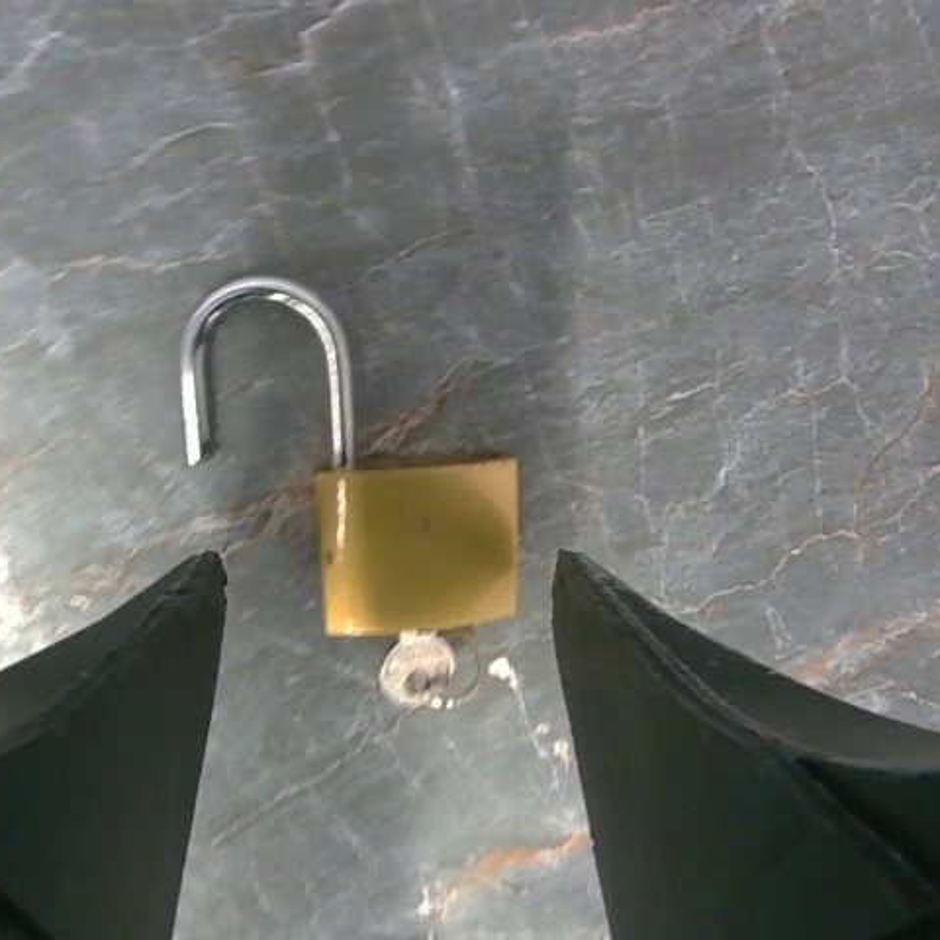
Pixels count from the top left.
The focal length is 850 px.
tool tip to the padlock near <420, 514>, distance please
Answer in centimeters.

about 1.1 cm

